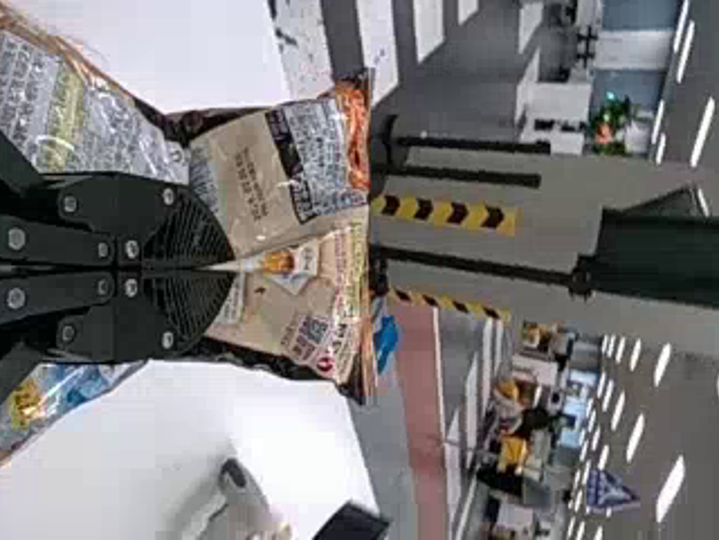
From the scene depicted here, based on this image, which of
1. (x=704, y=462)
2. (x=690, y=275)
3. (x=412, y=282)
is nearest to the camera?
(x=690, y=275)

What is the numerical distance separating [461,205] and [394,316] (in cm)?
103.3

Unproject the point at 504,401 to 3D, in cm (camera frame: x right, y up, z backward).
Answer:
(295.7, -268.1, -981.0)

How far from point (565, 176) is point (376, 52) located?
48.94 inches

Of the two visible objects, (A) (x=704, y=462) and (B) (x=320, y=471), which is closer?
(B) (x=320, y=471)

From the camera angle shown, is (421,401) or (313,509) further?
(421,401)

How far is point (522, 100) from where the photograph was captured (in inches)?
268.39

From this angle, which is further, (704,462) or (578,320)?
(704,462)

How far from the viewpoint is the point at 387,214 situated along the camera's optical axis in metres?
2.719

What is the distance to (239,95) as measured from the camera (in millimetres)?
544

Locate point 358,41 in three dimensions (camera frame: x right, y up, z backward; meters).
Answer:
(-0.004, 1.095, -2.324)

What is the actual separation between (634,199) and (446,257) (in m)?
1.326

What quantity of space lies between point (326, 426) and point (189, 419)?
459mm

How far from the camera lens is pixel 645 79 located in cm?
1222.2

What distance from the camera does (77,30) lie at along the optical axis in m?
0.377

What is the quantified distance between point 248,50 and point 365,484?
1.082 meters

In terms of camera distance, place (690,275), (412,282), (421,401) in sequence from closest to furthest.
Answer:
(690,275)
(412,282)
(421,401)

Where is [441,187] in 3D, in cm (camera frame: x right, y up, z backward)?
(46.3, 46.2, -272.4)

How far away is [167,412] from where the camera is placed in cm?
53.0

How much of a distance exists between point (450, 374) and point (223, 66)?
17.488 feet

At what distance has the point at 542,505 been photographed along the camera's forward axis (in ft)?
25.794

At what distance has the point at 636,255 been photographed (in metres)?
1.534

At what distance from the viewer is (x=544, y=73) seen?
8892 mm
